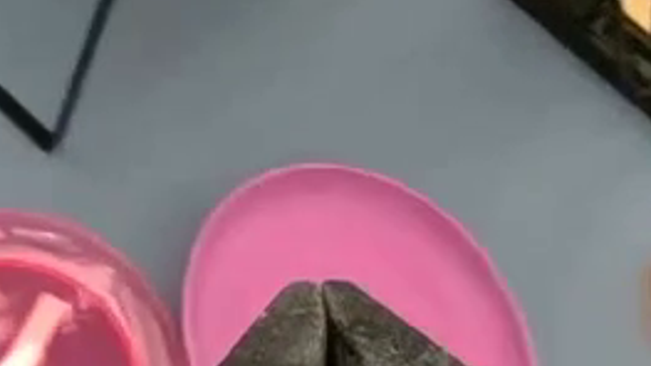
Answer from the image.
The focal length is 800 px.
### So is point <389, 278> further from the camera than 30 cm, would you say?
Yes

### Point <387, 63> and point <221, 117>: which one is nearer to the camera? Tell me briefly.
I'd say point <221, 117>.

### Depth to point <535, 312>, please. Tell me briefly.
Looks like 48.9 cm.

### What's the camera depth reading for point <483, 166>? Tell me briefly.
It's roughly 53.7 cm from the lens.

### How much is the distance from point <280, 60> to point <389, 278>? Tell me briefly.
15.5 cm

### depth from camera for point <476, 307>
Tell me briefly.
Close to 45.3 cm.

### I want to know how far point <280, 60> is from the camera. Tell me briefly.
Close to 50.4 cm.

